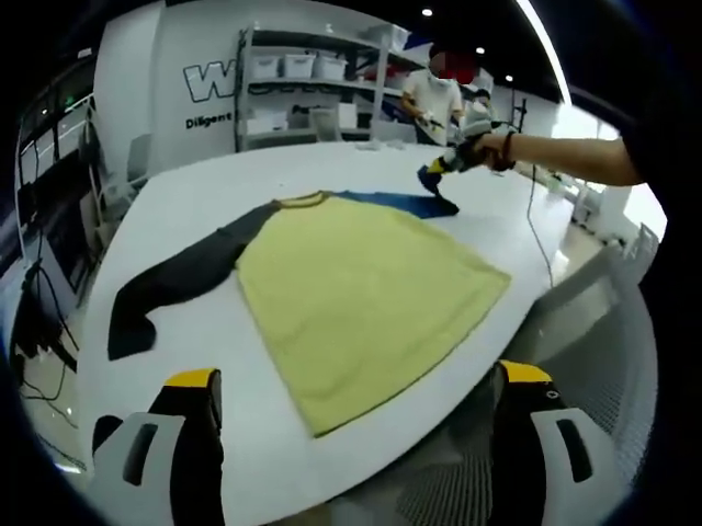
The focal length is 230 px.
Q1. Now find how far the white table at column 362, row 163 is from pixel column 508, row 99. (Unit: m) Number only.
A1. 5.52

Q2. Would you say pixel column 360, row 197 or pixel column 166, row 251 is farther from the camera?
A2. pixel column 360, row 197

Q3. ok so pixel column 387, row 78 and the white table at column 362, row 163, which one is further away from the camera in this shot
A3. pixel column 387, row 78

Q4. Pixel column 273, row 87 — depth (m)? Number only.
A4. 1.98

